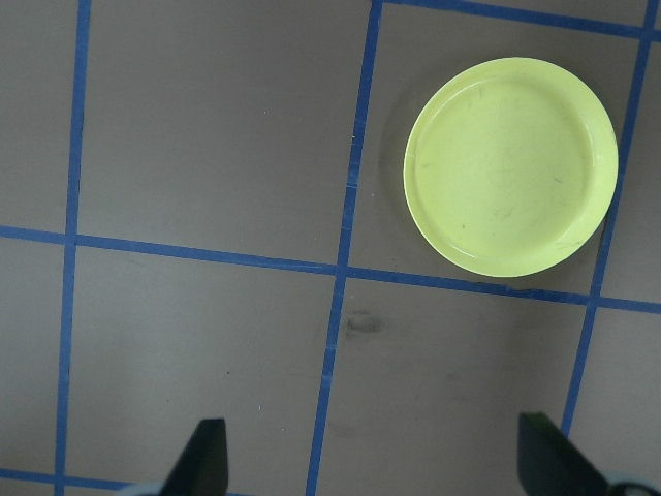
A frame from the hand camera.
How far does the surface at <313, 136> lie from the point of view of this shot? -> 42.2cm from the camera.
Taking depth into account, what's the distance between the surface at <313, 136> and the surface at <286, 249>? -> It's about 10.4cm.
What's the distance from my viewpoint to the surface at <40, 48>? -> 40.6cm from the camera.
